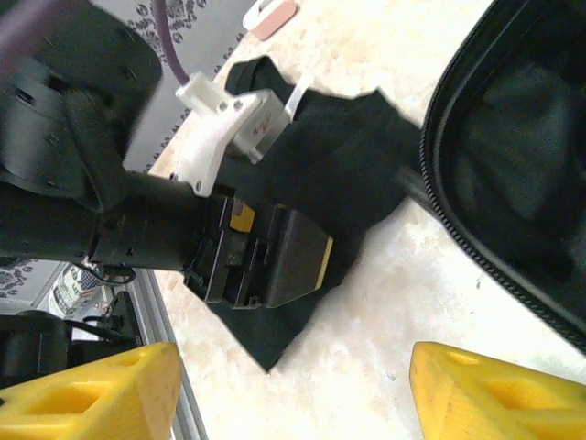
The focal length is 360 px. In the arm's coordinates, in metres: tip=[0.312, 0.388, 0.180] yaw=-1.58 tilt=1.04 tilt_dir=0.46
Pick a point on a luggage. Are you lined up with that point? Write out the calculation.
Luggage: pixel (522, 156)
Going straight down, the gripper lands at: (464, 373)
Error right in the image ≈ 0.060 m
Error up in the image ≈ 0.078 m
Image right, in the arm's axes = (cos(yaw), sin(yaw)) = (cos(-1.58), sin(-1.58)) = (-0.009, -1.000)
Image up, in the arm's axes = (-sin(yaw), cos(yaw)) = (1.000, -0.009)
Move = error right × image right + error up × image up = 0.060 × (-0.009, -1.000) + 0.078 × (1.000, -0.009) = (0.077, -0.061) m
Goal = tip + move = (0.312, 0.388) + (0.077, -0.061) = (0.389, 0.327) m
Distance to move = √(0.077² + (-0.061)²) = 0.098 m
Lined up (within 0.02 m)? 0.098 ≥ 0.02, so no
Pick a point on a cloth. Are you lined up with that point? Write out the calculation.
Cloth: pixel (339, 156)
Going straight down, the gripper lands at: (464, 373)
Error right in the image ≈ -0.057 m
Error up in the image ≈ 0.162 m
Image right, in the arm's axes = (cos(yaw), sin(yaw)) = (cos(-1.58), sin(-1.58)) = (-0.009, -1.000)
Image up, in the arm's axes = (-sin(yaw), cos(yaw)) = (1.000, -0.009)
Move = error right × image right + error up × image up = -0.057 × (-0.009, -1.000) + 0.162 × (1.000, -0.009) = (0.163, 0.056) m
Goal = tip + move = (0.312, 0.388) + (0.163, 0.056) = (0.475, 0.444) m
Distance to move = √(0.163² + 0.056²) = 0.172 m
Lined up (within 0.02 m)? 0.172 ≥ 0.02, so no
